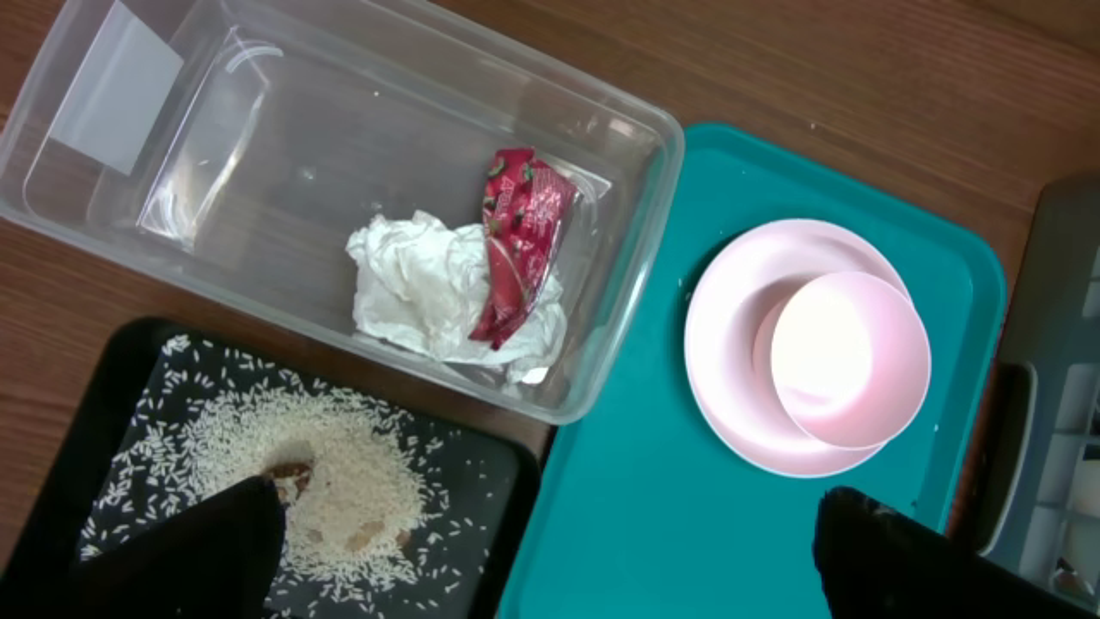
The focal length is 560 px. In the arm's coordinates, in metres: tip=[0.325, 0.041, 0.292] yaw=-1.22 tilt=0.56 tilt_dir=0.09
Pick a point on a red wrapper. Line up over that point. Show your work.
Red wrapper: at (528, 191)
Where the gripper would land: (485, 403)
Gap right in the picture: about 0.026 m
Gap up in the picture: about 0.132 m
Picture right, in the arm's axes = (cos(yaw), sin(yaw)) = (cos(-1.22), sin(-1.22)) = (0.344, -0.939)
Picture up, in the arm's axes = (-sin(yaw), cos(yaw)) = (0.939, 0.344)
Move = gap right * picture right + gap up * picture up = 0.026 * (0.344, -0.939) + 0.132 * (0.939, 0.344) = (0.133, 0.021) m
Target = tip + move = (0.325, 0.041) + (0.133, 0.021) = (0.458, 0.062) m
Length of the move = sqrt(0.133^2 + 0.021^2) = 0.135 m
Already lined up (within 0.02 m)? 0.135 >= 0.02, so no
